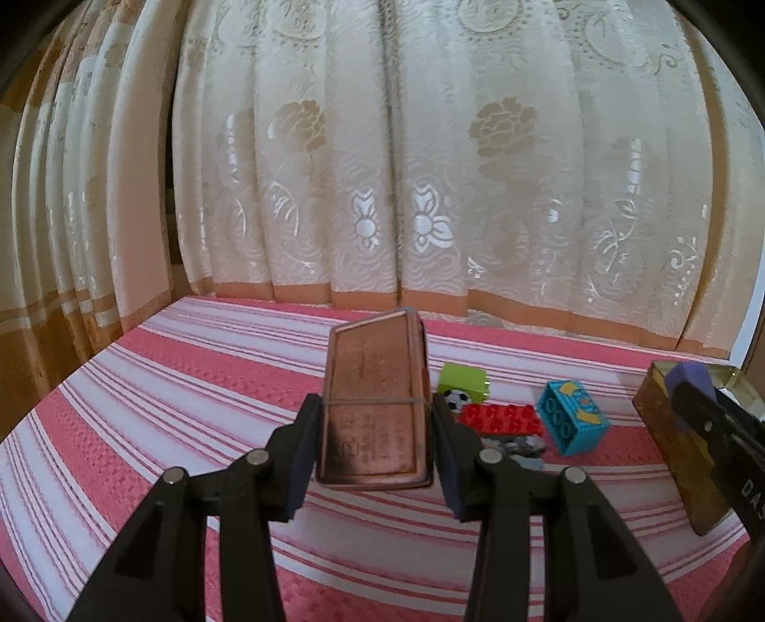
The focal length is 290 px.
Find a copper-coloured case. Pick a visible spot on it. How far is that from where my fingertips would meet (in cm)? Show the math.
Where the fingertips would meet: pixel (373, 403), depth ≈ 13.1 cm
Copper-coloured case: pixel (376, 433), depth ≈ 10.0 cm
Ahead = object depth - fingertip depth = 10.0 - 13.1 = -3.1 cm
Right of the fingertips ≈ 0.1 cm
Down from the fingertips ≈ 0.3 cm
Straight-line distance = √(ahead² + right² + down²) = √((-3.1)² + 0.1² + 0.3²) = 3.1 cm
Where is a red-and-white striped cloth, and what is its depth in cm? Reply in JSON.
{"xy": [195, 387], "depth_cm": 24.9}
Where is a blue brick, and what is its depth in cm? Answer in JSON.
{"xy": [569, 413], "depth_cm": 18.4}
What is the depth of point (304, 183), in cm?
34.5
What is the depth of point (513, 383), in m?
0.27
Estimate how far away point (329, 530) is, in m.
0.14
